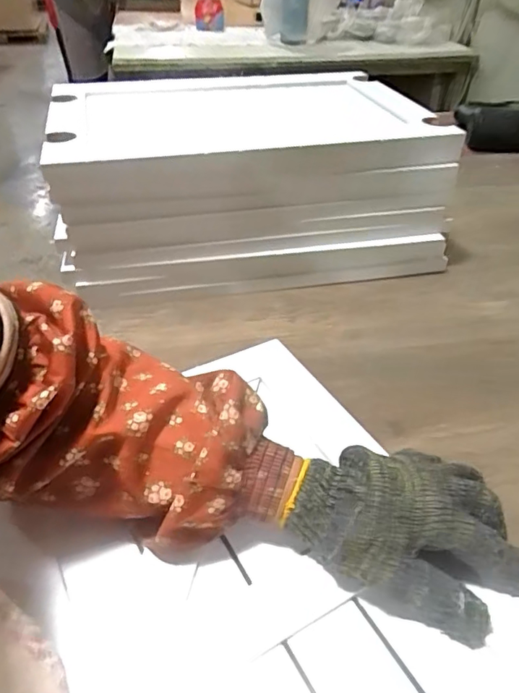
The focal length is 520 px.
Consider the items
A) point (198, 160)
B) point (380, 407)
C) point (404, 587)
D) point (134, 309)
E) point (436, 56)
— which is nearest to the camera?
point (404, 587)

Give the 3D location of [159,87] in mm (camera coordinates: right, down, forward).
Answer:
(-129, -332, 670)

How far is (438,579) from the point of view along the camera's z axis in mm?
297

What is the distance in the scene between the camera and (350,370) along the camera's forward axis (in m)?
0.48

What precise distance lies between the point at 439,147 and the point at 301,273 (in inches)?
7.48

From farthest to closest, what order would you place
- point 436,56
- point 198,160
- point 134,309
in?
point 436,56, point 134,309, point 198,160

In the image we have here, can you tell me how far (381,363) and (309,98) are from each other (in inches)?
16.03

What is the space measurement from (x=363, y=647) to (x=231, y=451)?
13.0 cm

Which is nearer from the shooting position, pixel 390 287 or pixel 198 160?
pixel 198 160

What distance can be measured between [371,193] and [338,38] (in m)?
1.74

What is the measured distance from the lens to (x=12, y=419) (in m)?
0.27

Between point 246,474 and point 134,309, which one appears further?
point 134,309

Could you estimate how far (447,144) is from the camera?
21.08 inches

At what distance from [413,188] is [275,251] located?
0.16m

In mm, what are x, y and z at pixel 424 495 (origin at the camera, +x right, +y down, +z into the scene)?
(95, 86, 301)

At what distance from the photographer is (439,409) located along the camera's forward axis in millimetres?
446

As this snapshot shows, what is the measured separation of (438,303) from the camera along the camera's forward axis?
0.57 meters

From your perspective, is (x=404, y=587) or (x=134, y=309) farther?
(x=134, y=309)

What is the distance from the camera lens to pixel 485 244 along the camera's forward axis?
2.263 feet

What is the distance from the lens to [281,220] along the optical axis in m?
0.54

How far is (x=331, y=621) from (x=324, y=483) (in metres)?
0.08

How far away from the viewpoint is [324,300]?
1.873 feet

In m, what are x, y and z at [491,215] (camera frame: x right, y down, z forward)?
(0.336, -0.190, 0.756)
